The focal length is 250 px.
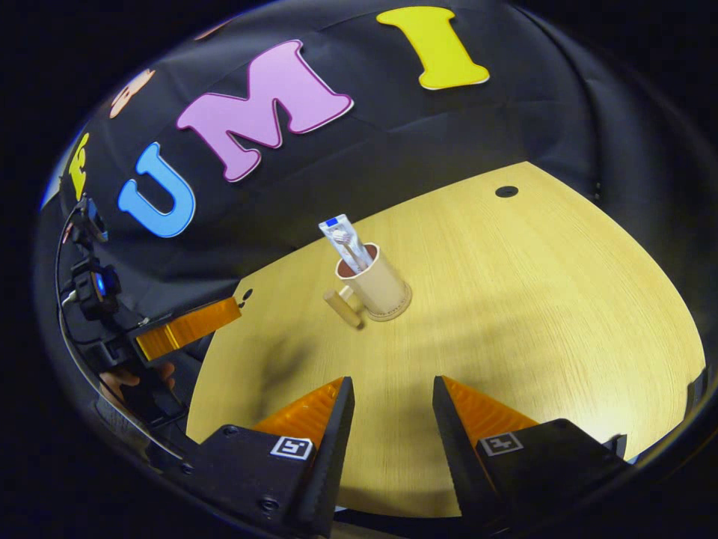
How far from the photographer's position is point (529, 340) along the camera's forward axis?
8.30 inches

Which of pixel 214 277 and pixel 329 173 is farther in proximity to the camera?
pixel 214 277

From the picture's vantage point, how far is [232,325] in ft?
2.186

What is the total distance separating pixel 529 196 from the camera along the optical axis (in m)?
0.370

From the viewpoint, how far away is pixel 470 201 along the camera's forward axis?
466mm

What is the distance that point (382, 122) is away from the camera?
43.1cm

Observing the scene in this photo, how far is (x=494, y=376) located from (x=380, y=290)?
201mm

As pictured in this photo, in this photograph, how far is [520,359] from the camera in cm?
20.2

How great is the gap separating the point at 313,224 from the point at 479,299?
0.516 m

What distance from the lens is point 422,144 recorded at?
0.472m

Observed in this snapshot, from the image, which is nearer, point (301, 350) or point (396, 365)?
point (396, 365)

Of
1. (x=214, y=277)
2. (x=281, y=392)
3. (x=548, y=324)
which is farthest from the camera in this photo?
(x=214, y=277)

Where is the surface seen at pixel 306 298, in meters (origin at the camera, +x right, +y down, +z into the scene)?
(-0.123, 0.075, 0.545)

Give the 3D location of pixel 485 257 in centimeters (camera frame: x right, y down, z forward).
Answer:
(19.6, -2.2, 33.7)

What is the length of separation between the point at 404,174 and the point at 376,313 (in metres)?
0.391

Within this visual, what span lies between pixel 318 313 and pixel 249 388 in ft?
0.842

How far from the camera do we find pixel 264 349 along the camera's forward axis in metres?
0.498
